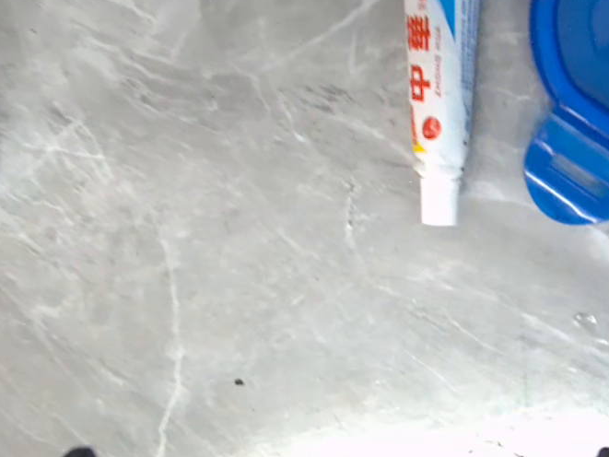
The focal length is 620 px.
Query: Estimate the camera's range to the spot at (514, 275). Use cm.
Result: Roughly 19.7 centimeters.
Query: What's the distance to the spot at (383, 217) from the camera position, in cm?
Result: Estimated at 20.7 centimeters.
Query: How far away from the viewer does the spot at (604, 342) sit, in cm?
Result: 19.2 centimeters.
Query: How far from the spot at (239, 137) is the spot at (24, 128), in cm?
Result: About 9.0 centimeters.
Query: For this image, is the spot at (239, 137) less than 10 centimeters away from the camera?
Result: nope
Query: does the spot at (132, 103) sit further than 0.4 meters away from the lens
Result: nope
